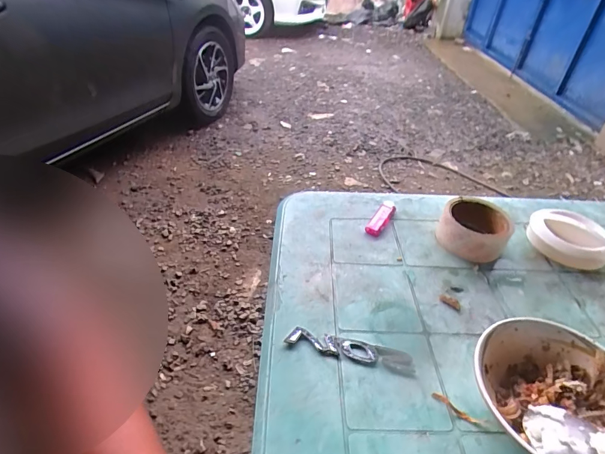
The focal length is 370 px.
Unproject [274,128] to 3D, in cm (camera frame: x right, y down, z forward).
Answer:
(-18.2, -63.8, 243.4)

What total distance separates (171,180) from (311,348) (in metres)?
1.594

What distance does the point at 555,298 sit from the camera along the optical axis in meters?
0.483

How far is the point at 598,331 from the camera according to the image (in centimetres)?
44.4

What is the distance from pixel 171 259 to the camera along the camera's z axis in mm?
1439

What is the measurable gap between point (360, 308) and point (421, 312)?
0.242 ft

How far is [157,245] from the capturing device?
1484 mm

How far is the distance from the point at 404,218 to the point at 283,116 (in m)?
2.226

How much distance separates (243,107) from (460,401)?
259.5 centimetres

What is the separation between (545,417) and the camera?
0.315m

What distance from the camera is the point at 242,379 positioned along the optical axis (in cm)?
109.1

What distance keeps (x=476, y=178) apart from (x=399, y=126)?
717 millimetres

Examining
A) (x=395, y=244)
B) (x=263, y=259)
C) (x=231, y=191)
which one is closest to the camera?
(x=395, y=244)

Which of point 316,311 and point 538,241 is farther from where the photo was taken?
point 538,241

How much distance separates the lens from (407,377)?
15.00 inches

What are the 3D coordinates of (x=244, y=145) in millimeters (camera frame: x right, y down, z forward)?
(-345, -485, 2231)

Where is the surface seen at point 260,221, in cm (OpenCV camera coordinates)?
(-18.3, -2.5, 164.5)

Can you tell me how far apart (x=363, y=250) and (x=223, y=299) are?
0.880m

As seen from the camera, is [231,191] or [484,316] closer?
[484,316]

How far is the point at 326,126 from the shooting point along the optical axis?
250.0cm

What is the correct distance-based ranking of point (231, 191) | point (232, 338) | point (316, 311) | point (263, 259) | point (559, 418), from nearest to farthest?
point (559, 418) → point (316, 311) → point (232, 338) → point (263, 259) → point (231, 191)

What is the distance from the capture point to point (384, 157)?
2.246 meters

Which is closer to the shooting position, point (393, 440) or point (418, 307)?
point (393, 440)
